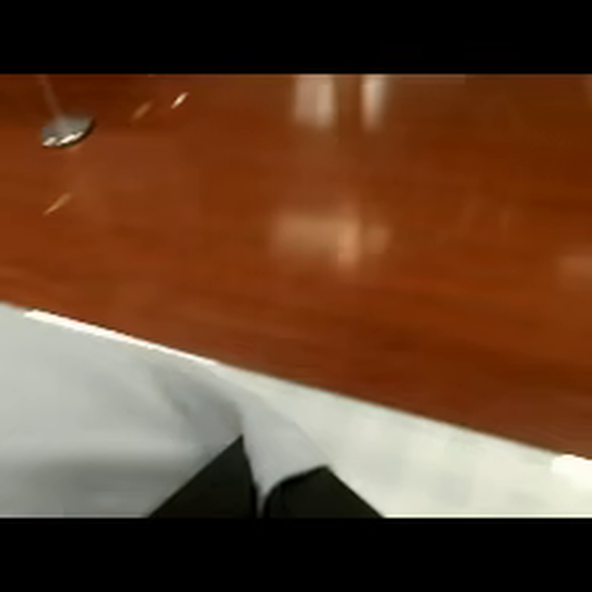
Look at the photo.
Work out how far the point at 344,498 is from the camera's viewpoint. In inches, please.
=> 5.7 inches
